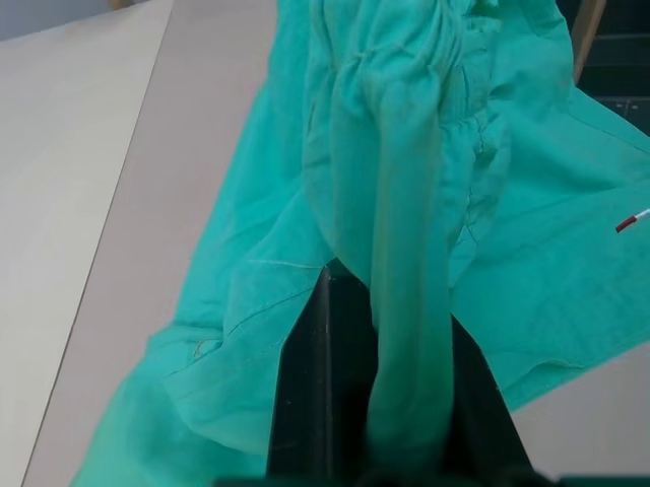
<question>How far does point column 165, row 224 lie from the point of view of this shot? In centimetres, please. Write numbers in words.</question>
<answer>thirty centimetres</answer>
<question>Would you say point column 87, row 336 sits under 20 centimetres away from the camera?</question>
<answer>no</answer>
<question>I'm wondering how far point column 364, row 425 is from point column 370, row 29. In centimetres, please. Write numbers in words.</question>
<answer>seven centimetres</answer>
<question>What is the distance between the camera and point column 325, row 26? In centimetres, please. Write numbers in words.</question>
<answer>eight centimetres</answer>
